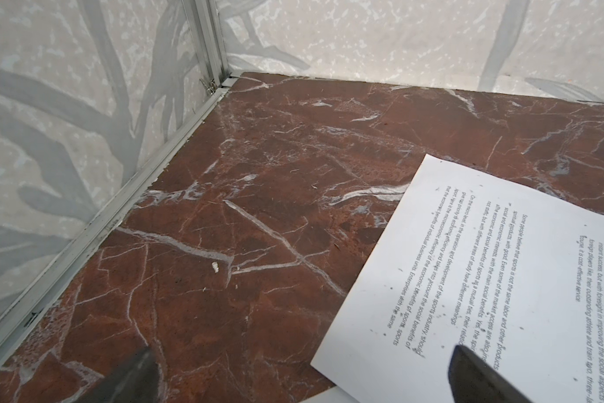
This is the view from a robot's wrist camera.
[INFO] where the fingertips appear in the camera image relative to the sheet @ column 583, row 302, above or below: below
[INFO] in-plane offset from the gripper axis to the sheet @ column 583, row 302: 17.8 cm right, 5.2 cm down
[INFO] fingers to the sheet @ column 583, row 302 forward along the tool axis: 7.4 cm
